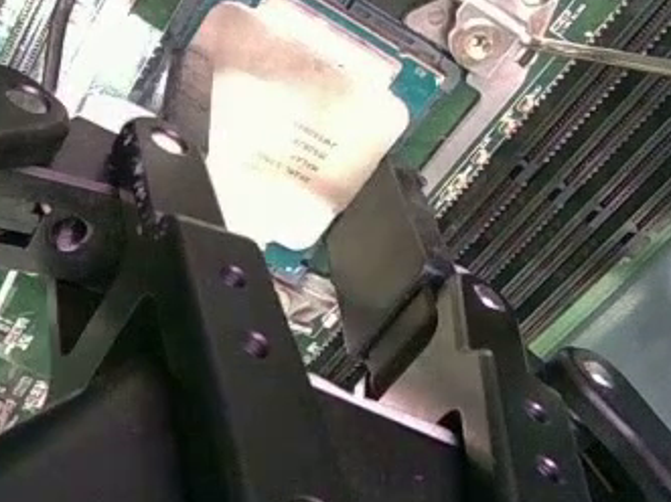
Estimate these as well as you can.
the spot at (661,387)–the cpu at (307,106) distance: 0.09 meters
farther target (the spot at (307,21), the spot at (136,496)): The spot at (307,21)
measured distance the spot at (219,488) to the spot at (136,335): 0.03 meters
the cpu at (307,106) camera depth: 0.15 meters
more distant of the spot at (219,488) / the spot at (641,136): The spot at (641,136)
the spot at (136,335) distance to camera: 0.09 meters
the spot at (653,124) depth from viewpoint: 0.17 meters
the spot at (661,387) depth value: 0.18 meters
